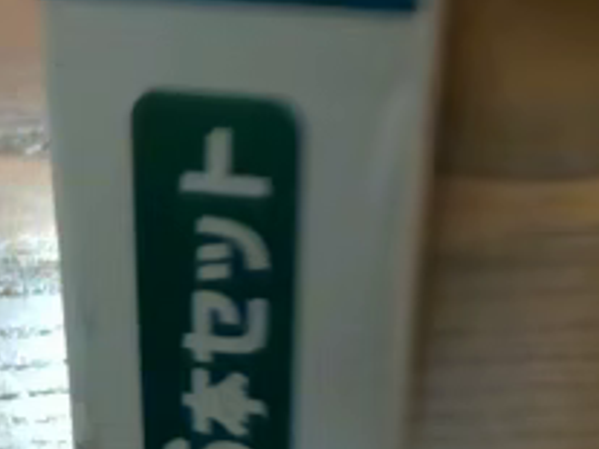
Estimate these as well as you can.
Checking: how far is the point at (522, 120) from my camera right now (cm)? Just the number. 12.7
Which of these two is further from the camera: the point at (449, 427), the point at (316, 154)? point at (449, 427)
How far into the scene is the point at (47, 218), counting from the camera (cm)? Just the number. 13.6
